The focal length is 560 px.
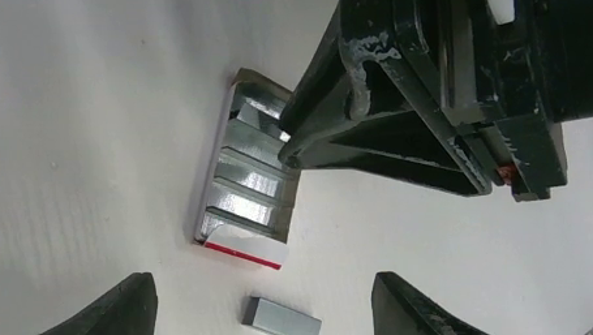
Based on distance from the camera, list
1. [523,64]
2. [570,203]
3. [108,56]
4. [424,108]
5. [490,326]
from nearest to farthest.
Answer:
1. [523,64]
2. [424,108]
3. [108,56]
4. [490,326]
5. [570,203]

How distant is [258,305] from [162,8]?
0.410 ft

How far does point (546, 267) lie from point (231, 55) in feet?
0.904

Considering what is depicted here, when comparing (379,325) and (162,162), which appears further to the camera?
(162,162)

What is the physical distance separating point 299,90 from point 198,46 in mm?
53

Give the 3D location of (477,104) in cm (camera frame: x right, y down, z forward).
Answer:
(3.4, -1.2, 10.9)

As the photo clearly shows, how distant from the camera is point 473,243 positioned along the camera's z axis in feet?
1.109

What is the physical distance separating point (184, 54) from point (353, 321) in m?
0.145

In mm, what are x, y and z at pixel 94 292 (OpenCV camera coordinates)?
(-71, 44, 191)

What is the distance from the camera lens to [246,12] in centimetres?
25.1

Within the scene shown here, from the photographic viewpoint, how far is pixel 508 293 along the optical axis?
14.07 inches

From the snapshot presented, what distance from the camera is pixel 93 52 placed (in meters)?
0.203

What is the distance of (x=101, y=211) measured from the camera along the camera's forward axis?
0.643 ft

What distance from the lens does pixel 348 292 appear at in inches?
10.55

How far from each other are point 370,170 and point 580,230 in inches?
11.29

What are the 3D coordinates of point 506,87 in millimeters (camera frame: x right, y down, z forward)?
(40, -15, 112)

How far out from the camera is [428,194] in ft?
1.034

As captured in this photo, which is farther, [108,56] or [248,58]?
[248,58]

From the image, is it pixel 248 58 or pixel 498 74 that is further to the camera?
pixel 248 58

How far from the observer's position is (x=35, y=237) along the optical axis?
181 mm

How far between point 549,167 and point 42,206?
154 mm

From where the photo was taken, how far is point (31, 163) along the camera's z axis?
18.4 centimetres

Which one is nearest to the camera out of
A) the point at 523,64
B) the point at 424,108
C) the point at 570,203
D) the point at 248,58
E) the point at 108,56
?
the point at 523,64
